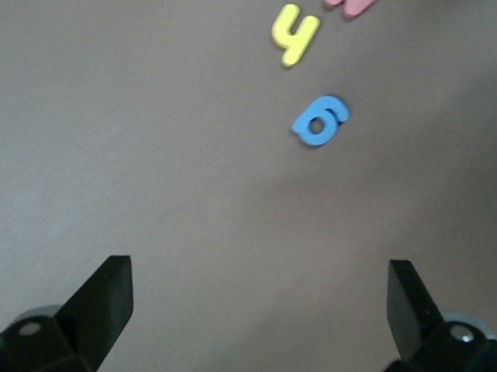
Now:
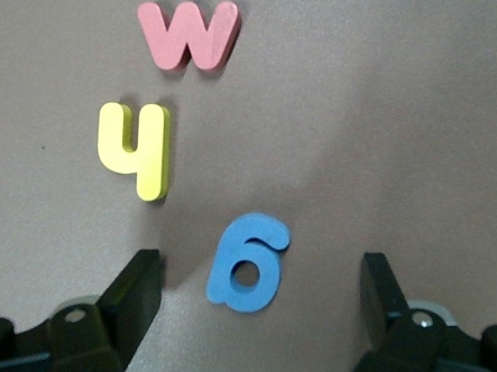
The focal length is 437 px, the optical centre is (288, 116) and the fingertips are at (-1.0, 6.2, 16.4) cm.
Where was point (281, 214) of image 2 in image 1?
[348, 104]
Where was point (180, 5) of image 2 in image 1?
out of view
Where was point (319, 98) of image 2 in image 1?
[395, 56]
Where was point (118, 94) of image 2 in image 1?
[295, 2]
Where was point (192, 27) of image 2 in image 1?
out of view
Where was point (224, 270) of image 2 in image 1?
[307, 117]
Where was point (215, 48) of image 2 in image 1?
[359, 6]
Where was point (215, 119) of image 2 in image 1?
[338, 41]
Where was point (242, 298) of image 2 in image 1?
[309, 136]
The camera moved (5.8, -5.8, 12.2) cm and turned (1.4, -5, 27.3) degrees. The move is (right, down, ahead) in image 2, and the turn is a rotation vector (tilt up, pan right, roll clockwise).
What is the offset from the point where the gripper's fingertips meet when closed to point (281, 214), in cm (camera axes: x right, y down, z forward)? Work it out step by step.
Match in image 1: (348, 104)
Lens distortion: small
Without the rotation = (348, 104) rotated by (-1.4, 5, -27.3) degrees = (376, 79)
Parallax in y = 79 − 214 = -135 px
Pixels from centre = 79 − 116 = -37 px
Depth = (focal length × move down − pixels from centre × move ahead) ÷ parallax = (437 × (-5.8) − (-37) × 12.2) ÷ (-135) = (-2534.6 − (-451.4)) ÷ (-135) = -2083.2 ÷ (-135) = 15.4 cm
Right of the camera = (x − centre x) × depth ÷ focal length = (281 − 288) × 15.4 ÷ 437 = -0.2 cm
Down from the camera = (y − centre y) × depth ÷ focal length = (214 − 116) × 15.4 ÷ 437 = 3.5 cm
From the fingertips = (right, down, depth) − fingertips = (-0.2, 3.5, 15.4) − (-1.0, 6.2, 16.4) = (0.8, -2.7, -1.0) cm
Between the fingers? no
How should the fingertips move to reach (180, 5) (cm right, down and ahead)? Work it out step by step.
Match in image 1: out of view, so can't triangulate
Depth ≈ 15.2 cm
Right of the camera = (x − centre x) × depth ÷ focal length = (180 − 288) × 15.2 ÷ 437 = -3.8 cm
Down from the camera = (y − centre y) × depth ÷ focal length = (5 − 116) × 15.2 ÷ 437 = -3.9 cm
From the fingertips = (right, down, depth) − fingertips = (-3.8, -3.9, 15.2) − (-1.0, 6.2, 16.4) = (-2.8, -10.1, -1.2) cm
Between the fingers? no
